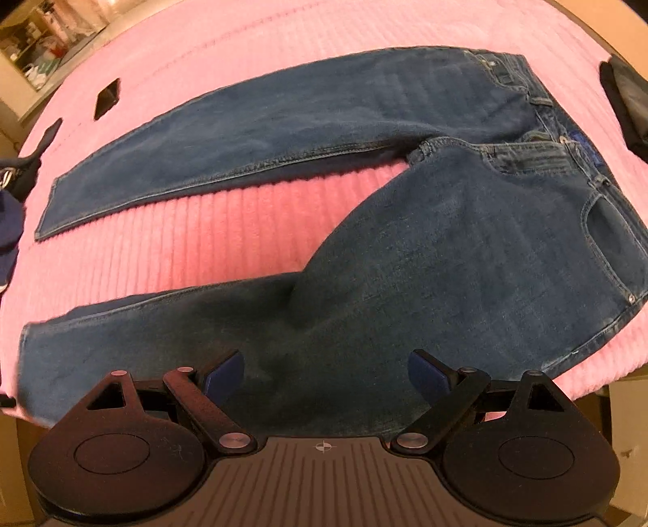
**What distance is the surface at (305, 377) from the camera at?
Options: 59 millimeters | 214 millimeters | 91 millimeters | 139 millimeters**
214 millimeters

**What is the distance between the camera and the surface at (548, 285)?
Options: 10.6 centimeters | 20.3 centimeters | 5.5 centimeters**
20.3 centimeters

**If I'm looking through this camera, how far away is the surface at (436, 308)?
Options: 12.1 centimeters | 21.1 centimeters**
21.1 centimeters

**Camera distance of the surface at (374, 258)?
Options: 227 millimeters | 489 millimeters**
227 millimeters

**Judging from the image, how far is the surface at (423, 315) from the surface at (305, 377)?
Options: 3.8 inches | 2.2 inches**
3.8 inches

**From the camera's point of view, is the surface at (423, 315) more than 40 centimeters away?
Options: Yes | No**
No

